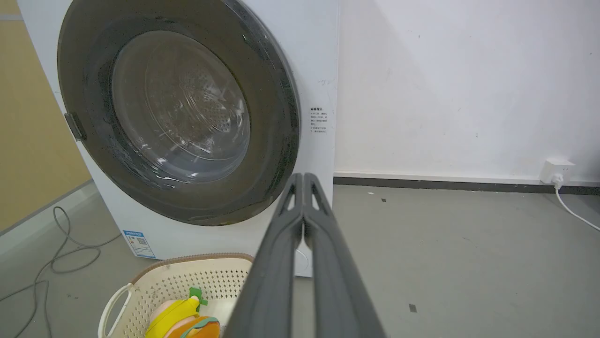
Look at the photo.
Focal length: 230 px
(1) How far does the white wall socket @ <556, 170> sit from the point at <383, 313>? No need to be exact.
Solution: 96 centimetres
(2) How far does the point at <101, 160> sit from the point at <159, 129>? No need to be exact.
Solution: 14 centimetres
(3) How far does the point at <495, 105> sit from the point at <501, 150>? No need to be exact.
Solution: 20 centimetres
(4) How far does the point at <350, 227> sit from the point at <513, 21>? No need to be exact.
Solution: 87 centimetres
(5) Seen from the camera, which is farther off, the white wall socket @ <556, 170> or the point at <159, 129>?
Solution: The white wall socket @ <556, 170>
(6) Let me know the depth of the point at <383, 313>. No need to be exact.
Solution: 56 centimetres
